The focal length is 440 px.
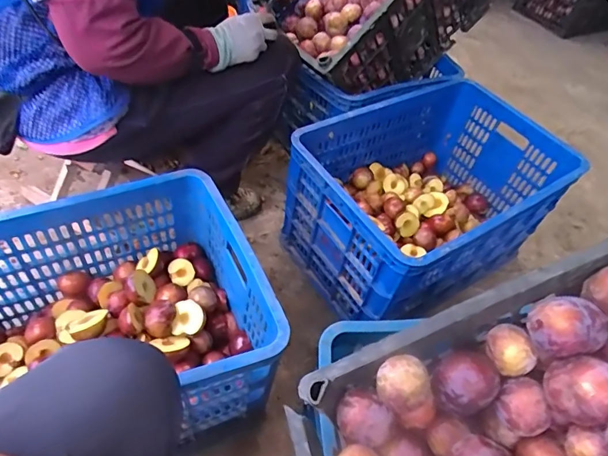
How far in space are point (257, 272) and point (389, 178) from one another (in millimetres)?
510

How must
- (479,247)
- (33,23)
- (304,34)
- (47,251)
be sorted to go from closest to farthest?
(33,23)
(47,251)
(479,247)
(304,34)

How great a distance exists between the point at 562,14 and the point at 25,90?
2286mm

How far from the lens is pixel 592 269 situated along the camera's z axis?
44.5 cm

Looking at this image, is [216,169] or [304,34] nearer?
[216,169]

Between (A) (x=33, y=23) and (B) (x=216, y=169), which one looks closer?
(A) (x=33, y=23)

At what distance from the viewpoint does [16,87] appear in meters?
0.659

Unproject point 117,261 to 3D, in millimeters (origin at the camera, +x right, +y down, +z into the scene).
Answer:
(-345, 62, 810)

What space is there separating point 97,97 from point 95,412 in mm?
501

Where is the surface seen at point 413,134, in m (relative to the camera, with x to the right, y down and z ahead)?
(0.275, -0.234, 1.101)

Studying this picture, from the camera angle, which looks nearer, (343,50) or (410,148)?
(343,50)

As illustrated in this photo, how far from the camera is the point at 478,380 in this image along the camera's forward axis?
44.6cm

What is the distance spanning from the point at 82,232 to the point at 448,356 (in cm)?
59.0

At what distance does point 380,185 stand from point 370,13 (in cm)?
37.1

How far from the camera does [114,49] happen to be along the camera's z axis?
56.0 centimetres

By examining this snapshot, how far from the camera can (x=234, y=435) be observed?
0.728 m

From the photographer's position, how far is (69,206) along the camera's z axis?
67.1cm

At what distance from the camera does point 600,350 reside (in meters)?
0.431

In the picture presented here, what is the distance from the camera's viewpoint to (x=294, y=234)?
1.022 metres

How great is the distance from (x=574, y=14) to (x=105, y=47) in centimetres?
220.6

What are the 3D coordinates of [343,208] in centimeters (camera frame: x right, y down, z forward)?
(7.0, -3.4, 77.8)

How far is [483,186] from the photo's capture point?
44.34 inches

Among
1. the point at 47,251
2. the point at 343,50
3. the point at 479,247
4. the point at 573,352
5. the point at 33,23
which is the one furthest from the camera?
the point at 343,50
